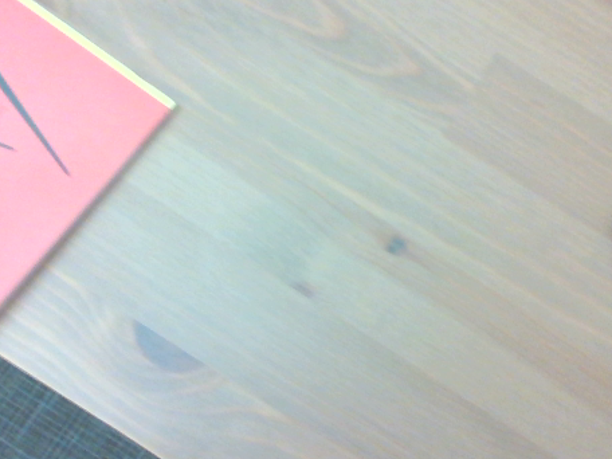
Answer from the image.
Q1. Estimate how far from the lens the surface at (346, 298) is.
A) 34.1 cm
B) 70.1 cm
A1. A

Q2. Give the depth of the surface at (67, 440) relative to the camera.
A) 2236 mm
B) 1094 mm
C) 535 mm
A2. B

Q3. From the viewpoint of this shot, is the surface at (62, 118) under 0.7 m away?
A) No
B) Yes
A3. B

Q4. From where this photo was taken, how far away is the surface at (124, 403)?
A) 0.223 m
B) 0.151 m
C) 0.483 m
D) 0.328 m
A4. D

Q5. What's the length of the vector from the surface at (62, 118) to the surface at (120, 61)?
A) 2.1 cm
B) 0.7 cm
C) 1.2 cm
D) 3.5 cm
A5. D

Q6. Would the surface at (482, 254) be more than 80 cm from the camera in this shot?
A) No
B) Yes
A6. A

